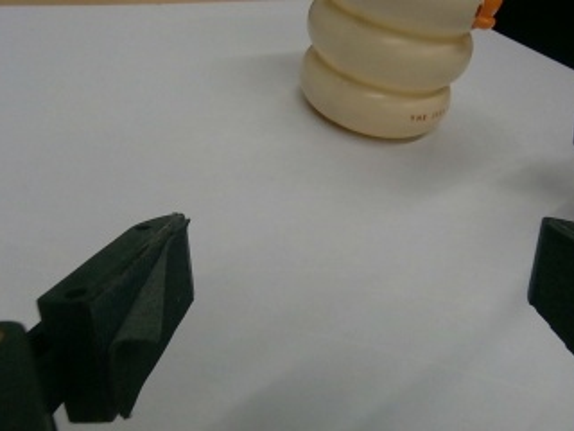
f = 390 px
Next, the distance between the surface at 309,69 and the holder located at 388,63. Roughly is fine.
2 in
Next, the distance between the surface at 336,140 and the surface at 302,320. Roughly is fine.
5 in
Next, the distance between the surface at 343,112 and the surface at 465,261. Roughly is fine.
4 in
Next, the distance between the surface at 384,180 and the surface at 60,232. Roughly is fine.
6 in
Seen from the camera, which is farther off, the holder located at 388,63 or the surface at 302,320?
the holder located at 388,63
I'd like the distance from the camera to the surface at 465,261. Roughly is fine.
7 in
Tell me if the surface at 336,140 is beyond 20 in from the camera. Reply YES or NO.
NO
Tell me the distance between the camera and the surface at 384,180. Roughly is fine.
9 in
